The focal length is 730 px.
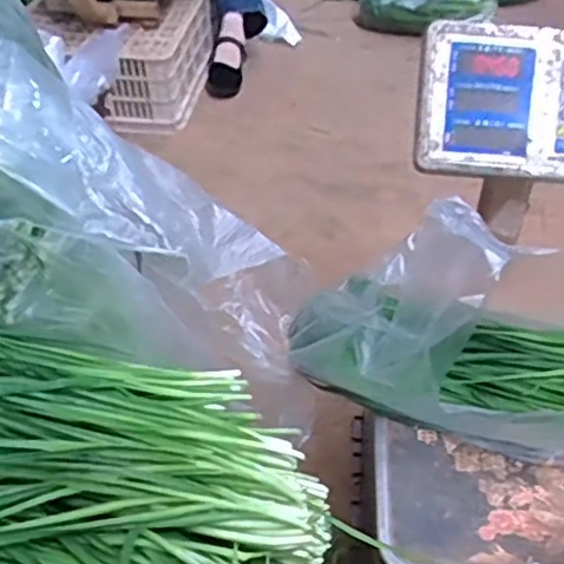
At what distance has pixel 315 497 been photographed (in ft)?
2.181

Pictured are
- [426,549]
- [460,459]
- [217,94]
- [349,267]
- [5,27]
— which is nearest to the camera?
[426,549]

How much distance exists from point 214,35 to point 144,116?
1.505 ft

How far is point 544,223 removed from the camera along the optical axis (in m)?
1.571

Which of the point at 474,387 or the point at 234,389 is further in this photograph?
the point at 474,387

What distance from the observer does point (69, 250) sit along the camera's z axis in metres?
0.638

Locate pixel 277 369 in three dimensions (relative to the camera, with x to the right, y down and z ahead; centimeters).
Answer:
(-0.4, 9.7, 79.4)

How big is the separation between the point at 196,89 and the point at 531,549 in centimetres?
161.6

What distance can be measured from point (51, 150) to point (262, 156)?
3.985ft

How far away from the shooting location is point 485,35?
80.1cm

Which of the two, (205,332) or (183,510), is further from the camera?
(205,332)

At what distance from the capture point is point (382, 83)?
2.063m

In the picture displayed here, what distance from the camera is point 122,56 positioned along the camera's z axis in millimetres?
1745

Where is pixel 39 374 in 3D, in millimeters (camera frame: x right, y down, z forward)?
(-195, 77, 606)

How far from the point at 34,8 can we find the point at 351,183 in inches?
35.92

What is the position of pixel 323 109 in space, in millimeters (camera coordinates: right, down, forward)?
(116, -446, 1987)

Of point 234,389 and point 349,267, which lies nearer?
point 234,389

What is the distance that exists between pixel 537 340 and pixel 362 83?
1.462 meters

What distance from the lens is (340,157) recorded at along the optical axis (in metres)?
1.818

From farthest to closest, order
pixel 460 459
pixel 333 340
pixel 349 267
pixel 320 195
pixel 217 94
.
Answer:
pixel 217 94 > pixel 320 195 > pixel 349 267 > pixel 460 459 > pixel 333 340

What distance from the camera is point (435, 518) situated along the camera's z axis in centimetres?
67.6

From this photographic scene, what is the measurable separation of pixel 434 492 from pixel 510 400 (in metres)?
0.125

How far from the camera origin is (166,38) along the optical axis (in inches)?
72.80
